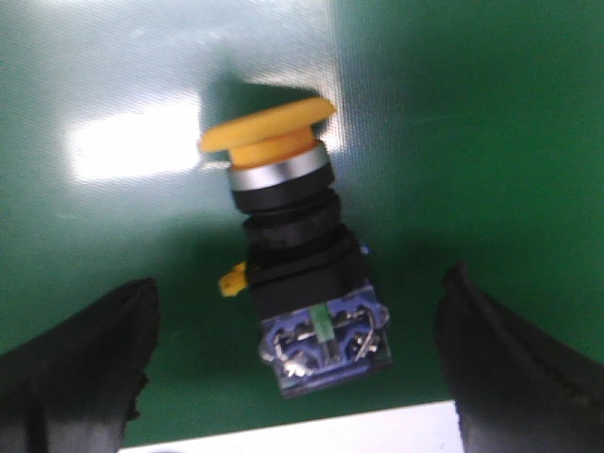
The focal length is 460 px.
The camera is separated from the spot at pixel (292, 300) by 5.2 inches.
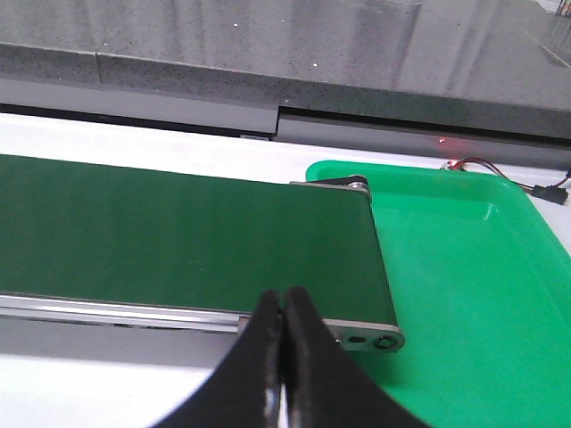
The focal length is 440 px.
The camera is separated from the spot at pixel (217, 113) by 22.6 inches.
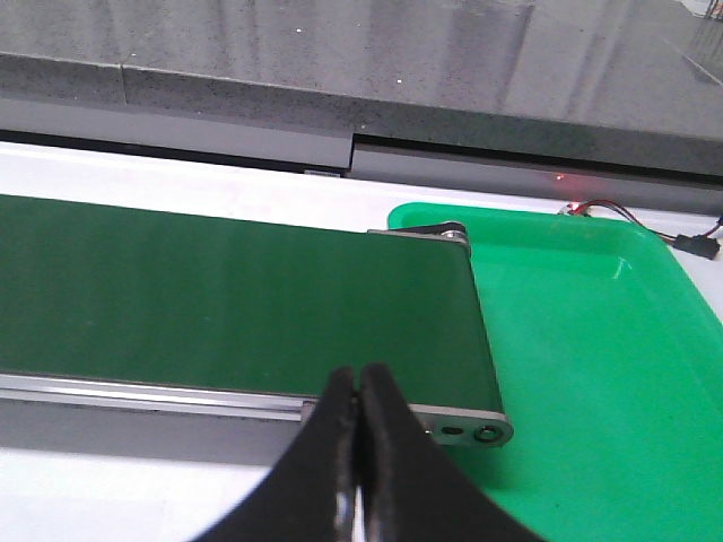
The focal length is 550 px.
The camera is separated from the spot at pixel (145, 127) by 22.1 inches.
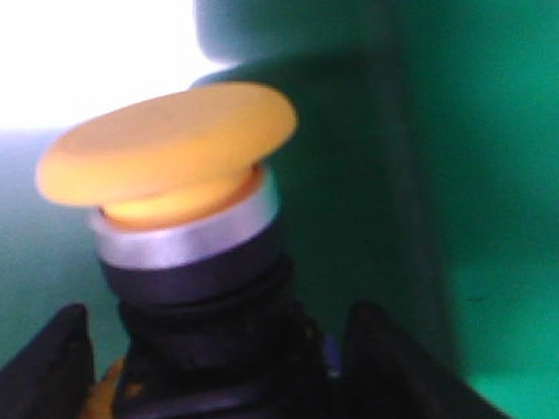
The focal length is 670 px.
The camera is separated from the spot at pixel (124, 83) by 6.3 inches.
